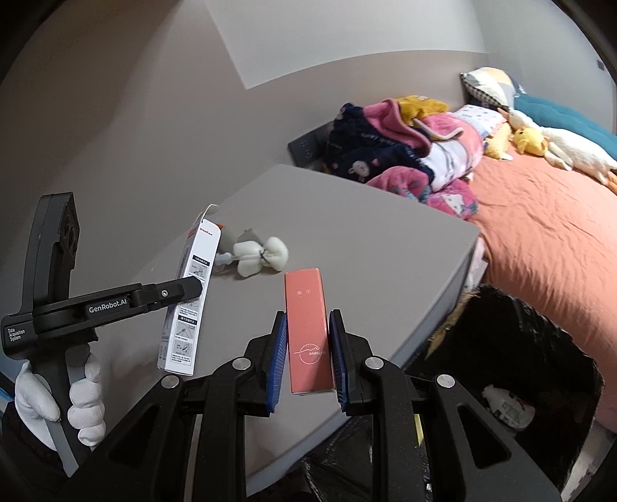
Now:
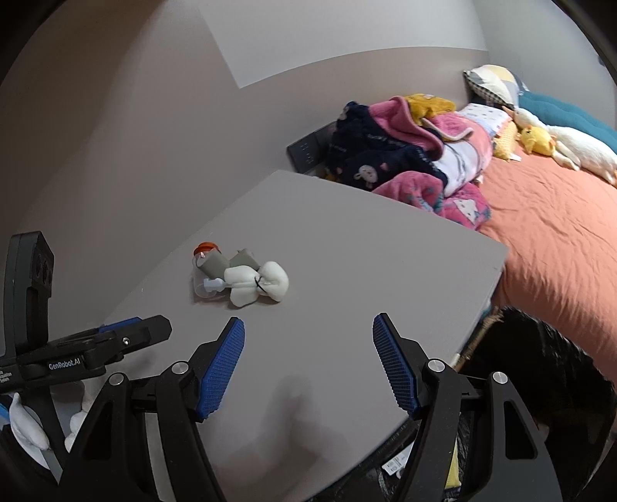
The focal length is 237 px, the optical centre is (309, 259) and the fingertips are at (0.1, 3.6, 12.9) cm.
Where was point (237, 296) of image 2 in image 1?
[243, 268]
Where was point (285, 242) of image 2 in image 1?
[286, 224]
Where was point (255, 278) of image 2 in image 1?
[260, 251]
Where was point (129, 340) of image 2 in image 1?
[167, 292]
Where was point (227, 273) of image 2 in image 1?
[236, 247]
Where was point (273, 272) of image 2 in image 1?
[275, 245]
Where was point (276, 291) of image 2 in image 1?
[277, 262]
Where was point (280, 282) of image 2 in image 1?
[281, 254]
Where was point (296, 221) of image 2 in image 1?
[296, 207]
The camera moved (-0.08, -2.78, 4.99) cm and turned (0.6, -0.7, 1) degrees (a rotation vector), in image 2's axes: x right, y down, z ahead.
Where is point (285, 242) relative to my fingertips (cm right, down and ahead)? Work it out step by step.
In image 1: (286, 224)
Lens distortion: small
With the camera's turn undone = (286, 224) rotated by (-0.6, 0.7, -1) degrees = (288, 227)
Parallax in y = 227 - 242 = -15 px
Pixels from centre = 227 - 259 = -32 px
Depth = (focal length × move down - pixels from centre × move ahead) / parallax = (237 × (-2.78) - (-32) × 4.99) / (-15) = (-658.86 - (-159.68)) / (-15) = -499.18 / (-15) = 33.3 cm
Right of the camera = (x - centre x) × depth / focal length = (285 - 309) × 33.3 / 237 = -3.4 cm
Down from the camera = (y - centre y) × depth / focal length = (242 - 259) × 33.3 / 237 = -2.4 cm
Offset = (right, down, depth) - fingertips = (-3.4, -2.4, 33.3) - (0.1, 3.6, 12.9) = (-3.5, -6.0, 20.4) cm
Between the fingers? no
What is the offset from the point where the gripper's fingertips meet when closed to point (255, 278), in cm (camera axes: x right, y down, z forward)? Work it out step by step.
In image 1: (260, 251)
Lens distortion: small
With the camera's turn undone = (260, 251) rotated by (-0.6, 0.7, -1) degrees = (263, 254)
Parallax in y = 254 - 278 = -24 px
Pixels from centre = 254 - 259 = -5 px
Depth = (focal length × move down - pixels from centre × move ahead) / parallax = (237 × (-2.78) - (-5) × 4.99) / (-24) = (-658.86 - (-24.95)) / (-24) = -633.91 / (-24) = 26.4 cm
Right of the camera = (x - centre x) × depth / focal length = (255 - 309) × 26.4 / 237 = -6.0 cm
Down from the camera = (y - centre y) × depth / focal length = (278 - 259) × 26.4 / 237 = 2.1 cm
Offset = (right, down, depth) - fingertips = (-6.0, 2.1, 26.4) - (0.1, 3.6, 12.9) = (-6.1, -1.5, 13.5) cm
Between the fingers? no
